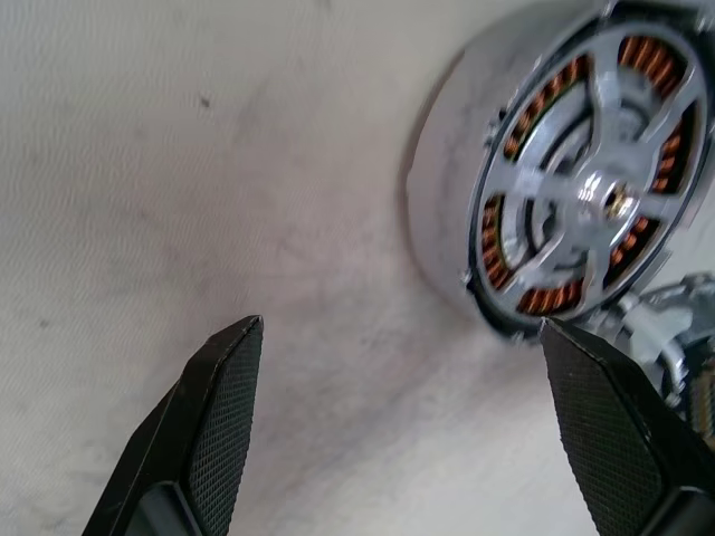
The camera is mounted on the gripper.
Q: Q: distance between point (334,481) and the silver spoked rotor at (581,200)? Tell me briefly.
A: That's roughly 13 cm.
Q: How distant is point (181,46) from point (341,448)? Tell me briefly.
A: Roughly 14 cm in a straight line.
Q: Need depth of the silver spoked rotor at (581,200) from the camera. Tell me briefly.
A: 13 cm or so.
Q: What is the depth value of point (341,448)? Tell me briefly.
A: I'd say 17 cm.
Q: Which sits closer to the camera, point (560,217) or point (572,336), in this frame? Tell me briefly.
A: Looks like point (572,336).
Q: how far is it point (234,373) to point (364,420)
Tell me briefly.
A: Close to 9 cm.
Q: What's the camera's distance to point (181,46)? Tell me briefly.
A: The camera is 9 cm from point (181,46).
